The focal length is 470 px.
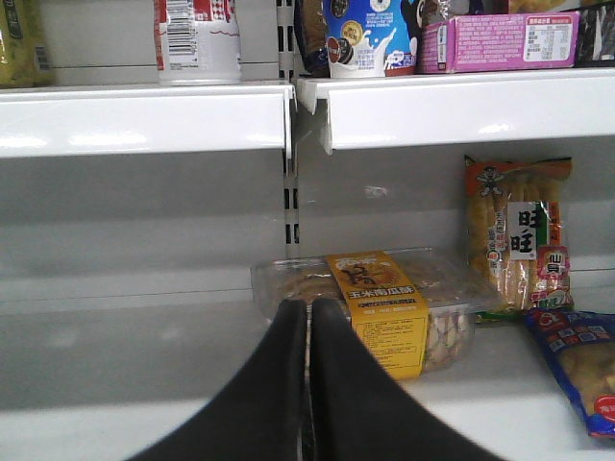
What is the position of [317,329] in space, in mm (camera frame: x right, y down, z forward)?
(1, 24, 98)

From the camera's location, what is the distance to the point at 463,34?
308 mm

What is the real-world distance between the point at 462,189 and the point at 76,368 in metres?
0.51

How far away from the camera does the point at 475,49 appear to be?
311 mm

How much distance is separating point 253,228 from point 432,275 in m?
0.25

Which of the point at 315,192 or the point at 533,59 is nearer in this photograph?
the point at 533,59

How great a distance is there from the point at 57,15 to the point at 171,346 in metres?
0.40

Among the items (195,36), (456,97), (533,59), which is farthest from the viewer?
(533,59)

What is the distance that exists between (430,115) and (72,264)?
1.858ft

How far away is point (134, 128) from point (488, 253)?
0.47m

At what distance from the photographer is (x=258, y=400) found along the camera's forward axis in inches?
2.86

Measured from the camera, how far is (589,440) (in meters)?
0.40

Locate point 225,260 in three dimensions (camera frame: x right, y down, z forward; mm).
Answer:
(-120, 62, 646)

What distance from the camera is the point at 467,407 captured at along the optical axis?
0.44 metres

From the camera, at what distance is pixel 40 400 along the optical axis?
1.557ft

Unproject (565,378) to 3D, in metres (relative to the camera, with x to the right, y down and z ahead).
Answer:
(0.236, 0.154, 0.453)

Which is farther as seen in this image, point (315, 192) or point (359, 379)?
point (315, 192)

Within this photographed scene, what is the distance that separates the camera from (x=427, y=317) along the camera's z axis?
1.456 feet

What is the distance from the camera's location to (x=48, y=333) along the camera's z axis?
0.60 m

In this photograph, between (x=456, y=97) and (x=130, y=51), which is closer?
(x=456, y=97)

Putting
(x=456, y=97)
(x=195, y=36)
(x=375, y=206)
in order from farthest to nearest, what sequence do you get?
1. (x=375, y=206)
2. (x=195, y=36)
3. (x=456, y=97)

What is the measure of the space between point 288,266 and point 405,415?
48.9cm

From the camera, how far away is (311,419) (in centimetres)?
10.8
